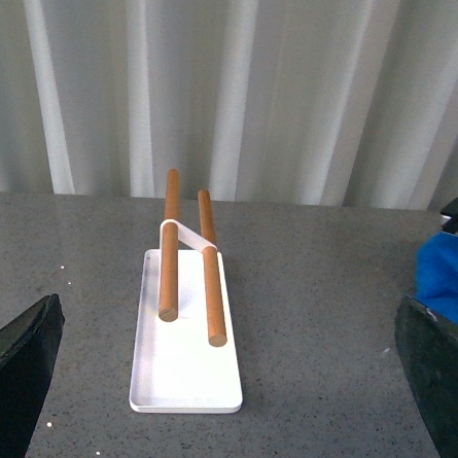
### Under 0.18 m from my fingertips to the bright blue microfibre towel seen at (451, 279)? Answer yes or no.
No

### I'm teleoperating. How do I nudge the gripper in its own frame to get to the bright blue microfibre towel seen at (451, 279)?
Right 0.260 m; down 0.184 m; forward 0.254 m

